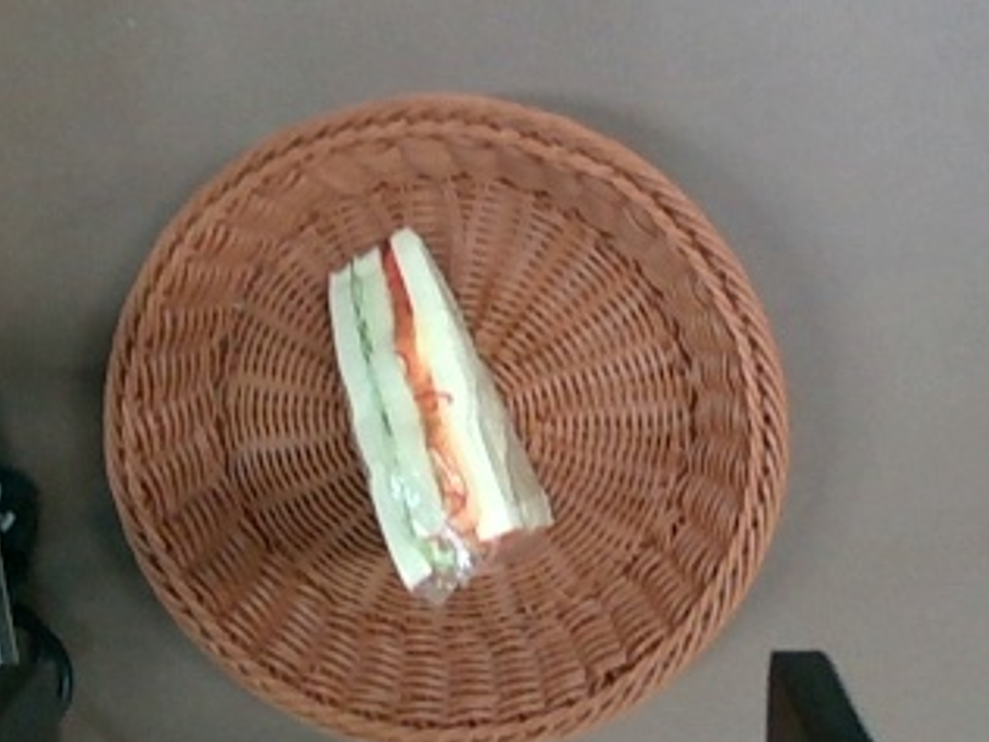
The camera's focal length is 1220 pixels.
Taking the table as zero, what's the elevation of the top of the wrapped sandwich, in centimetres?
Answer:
12.7 centimetres
